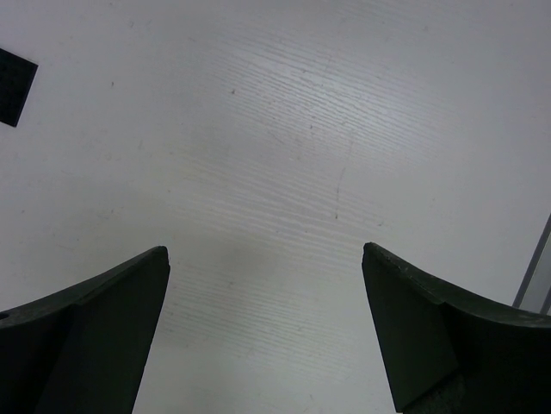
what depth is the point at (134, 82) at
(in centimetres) The camera is 24.5 cm from the point at (134, 82).
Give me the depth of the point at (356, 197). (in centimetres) Estimated at 26.9 cm.
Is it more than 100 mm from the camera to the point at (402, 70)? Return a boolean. true
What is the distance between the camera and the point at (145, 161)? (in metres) Around 0.253 m.
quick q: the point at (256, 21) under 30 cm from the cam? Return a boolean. true
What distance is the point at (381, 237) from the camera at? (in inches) Depth: 10.8 in.
